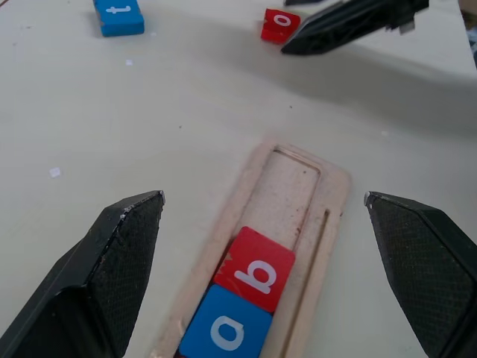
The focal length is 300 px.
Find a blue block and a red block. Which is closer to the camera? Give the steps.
Blue block: at (121, 19), depth ≈ 20.5 cm
Red block: at (254, 271), depth ≈ 13.7 cm
Comparison: 13.7 < 20.5
Closer: red block
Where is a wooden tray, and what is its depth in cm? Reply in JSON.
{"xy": [291, 194], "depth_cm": 16.7}
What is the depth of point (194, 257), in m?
0.142
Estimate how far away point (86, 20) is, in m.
0.210
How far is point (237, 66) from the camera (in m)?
0.207
